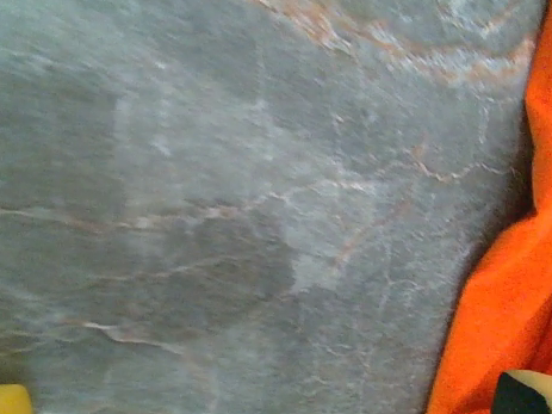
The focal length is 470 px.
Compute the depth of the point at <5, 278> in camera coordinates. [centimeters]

around 9 centimeters

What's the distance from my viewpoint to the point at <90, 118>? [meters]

around 0.09 meters

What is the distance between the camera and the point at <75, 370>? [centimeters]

around 10 centimeters

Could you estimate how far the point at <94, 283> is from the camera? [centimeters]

around 10 centimeters

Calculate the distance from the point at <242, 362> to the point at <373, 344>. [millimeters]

around 41 millimeters

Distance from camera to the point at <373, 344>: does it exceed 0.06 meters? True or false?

true

